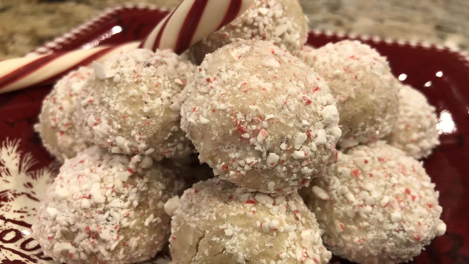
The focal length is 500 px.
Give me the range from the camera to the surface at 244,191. 4.6 inches or so.
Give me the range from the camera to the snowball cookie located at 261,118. 4.1 inches or so.
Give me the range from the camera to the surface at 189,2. 5.1 inches or so.
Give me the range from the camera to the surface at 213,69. 4.5 inches or so.
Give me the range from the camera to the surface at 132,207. 4.8 inches or so.
